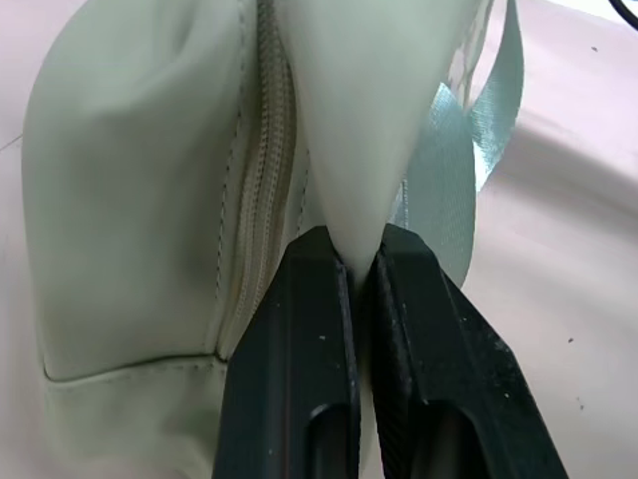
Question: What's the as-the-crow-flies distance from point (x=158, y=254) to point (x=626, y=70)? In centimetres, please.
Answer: 52.4 cm

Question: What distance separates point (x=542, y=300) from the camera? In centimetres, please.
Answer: 27.2 cm

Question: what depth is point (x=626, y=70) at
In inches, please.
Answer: 19.1 in

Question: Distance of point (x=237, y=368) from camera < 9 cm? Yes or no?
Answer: Yes

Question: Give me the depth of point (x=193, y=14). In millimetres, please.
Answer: 89 mm

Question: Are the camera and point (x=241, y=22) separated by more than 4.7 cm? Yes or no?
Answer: Yes

